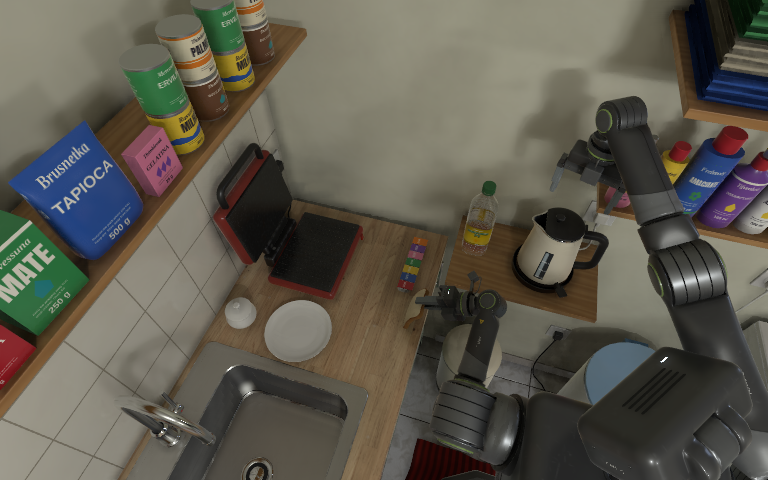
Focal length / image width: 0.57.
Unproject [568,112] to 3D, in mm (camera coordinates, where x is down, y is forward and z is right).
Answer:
(-316, 1100, 457)

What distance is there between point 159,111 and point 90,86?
0.670ft

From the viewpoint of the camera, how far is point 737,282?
4.477ft

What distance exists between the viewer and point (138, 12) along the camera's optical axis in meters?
0.845

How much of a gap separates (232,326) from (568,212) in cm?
101.1

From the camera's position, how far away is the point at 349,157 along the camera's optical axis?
1456mm

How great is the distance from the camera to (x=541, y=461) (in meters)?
0.636

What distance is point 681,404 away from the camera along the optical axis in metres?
0.479

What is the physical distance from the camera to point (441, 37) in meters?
1.051

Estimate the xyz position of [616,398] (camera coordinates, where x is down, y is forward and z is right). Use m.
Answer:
(0.188, 0.527, 0.276)

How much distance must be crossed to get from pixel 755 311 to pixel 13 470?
199.1 centimetres

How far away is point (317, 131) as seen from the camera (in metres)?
1.410

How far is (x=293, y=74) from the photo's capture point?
1.265 m

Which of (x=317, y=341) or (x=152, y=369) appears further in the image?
(x=317, y=341)

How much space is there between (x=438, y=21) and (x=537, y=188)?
1.850 feet

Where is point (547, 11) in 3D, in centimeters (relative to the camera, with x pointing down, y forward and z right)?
(-48.3, 93.8, 34.5)

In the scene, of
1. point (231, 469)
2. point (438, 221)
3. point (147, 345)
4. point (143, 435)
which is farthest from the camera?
point (438, 221)

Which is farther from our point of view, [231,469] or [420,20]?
[231,469]

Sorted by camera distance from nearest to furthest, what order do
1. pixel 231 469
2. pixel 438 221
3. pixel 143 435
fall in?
pixel 143 435
pixel 231 469
pixel 438 221

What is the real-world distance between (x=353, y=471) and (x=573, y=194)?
96.6cm

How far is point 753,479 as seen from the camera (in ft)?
2.107

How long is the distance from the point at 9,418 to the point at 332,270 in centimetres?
82.3
